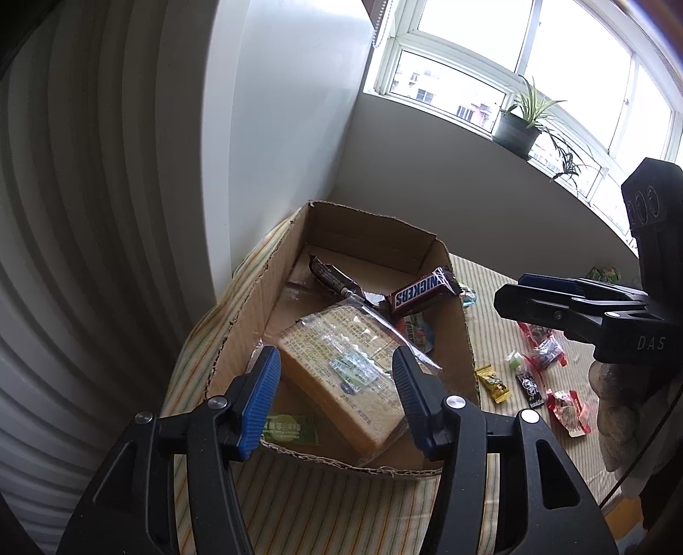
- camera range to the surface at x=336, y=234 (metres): 0.319
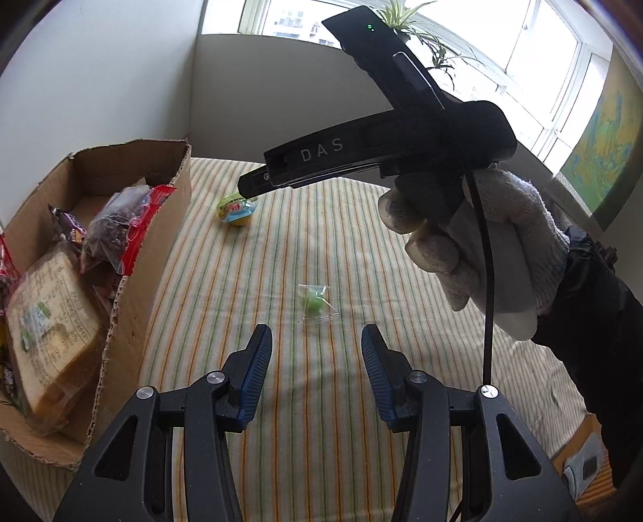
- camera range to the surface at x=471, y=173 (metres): 0.091
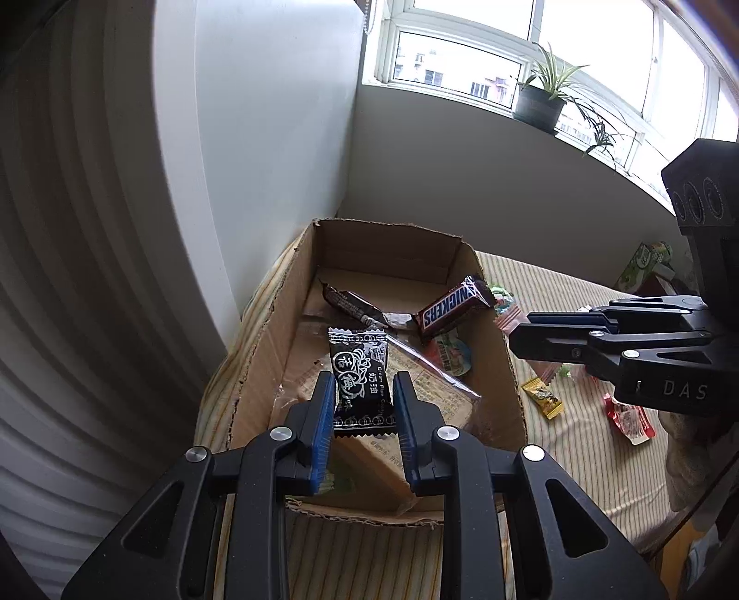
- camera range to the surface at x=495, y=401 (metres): 0.182
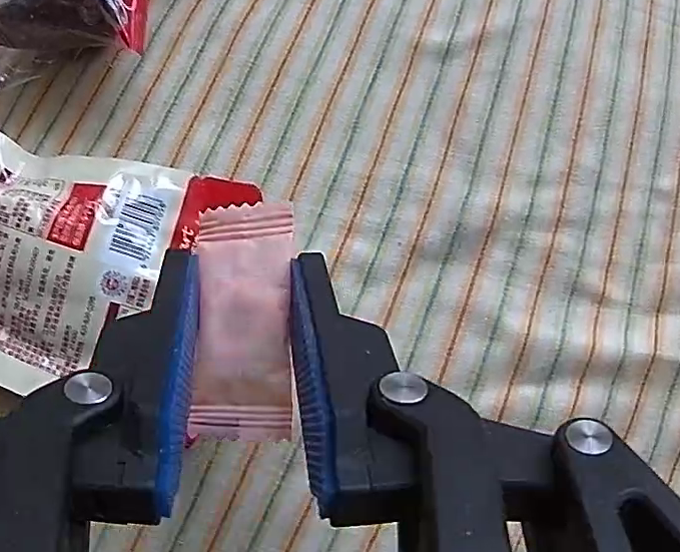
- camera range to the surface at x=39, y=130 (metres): 0.178
